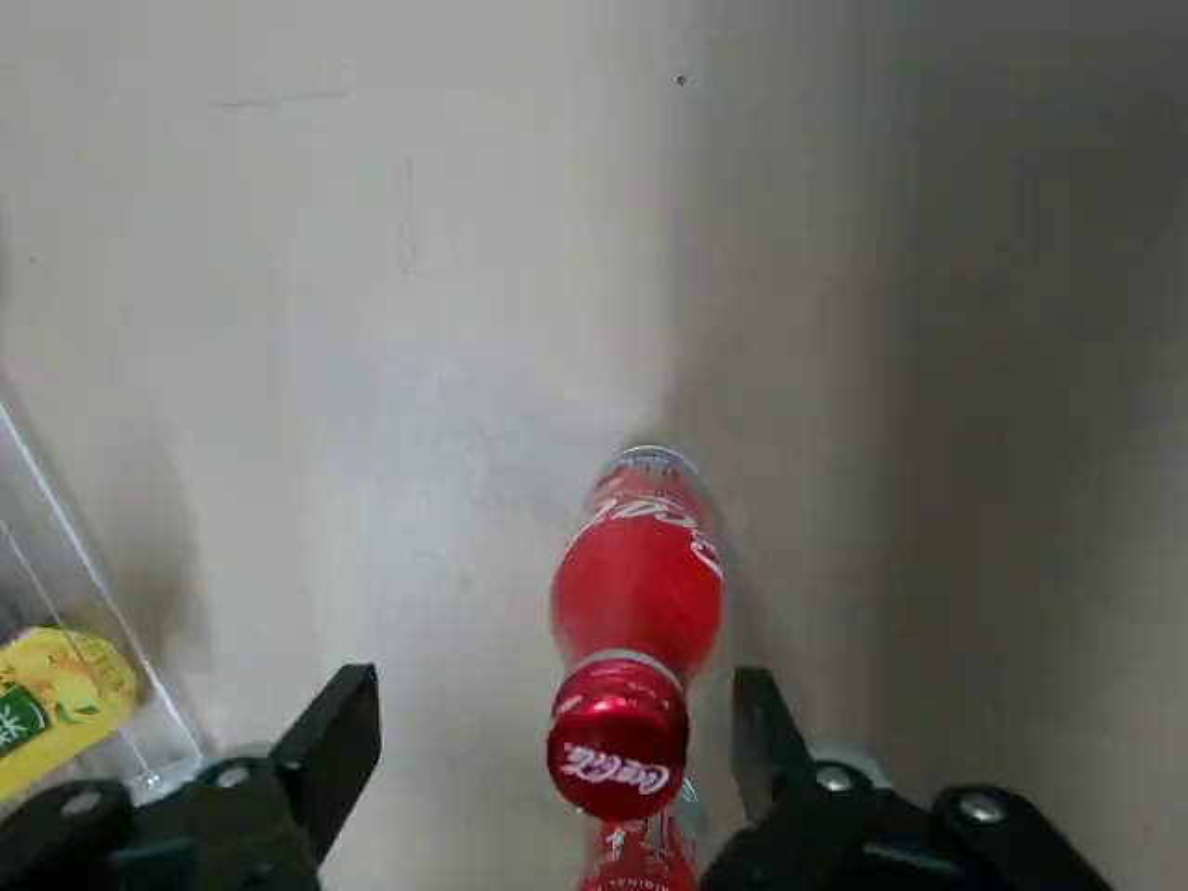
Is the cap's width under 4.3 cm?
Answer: yes
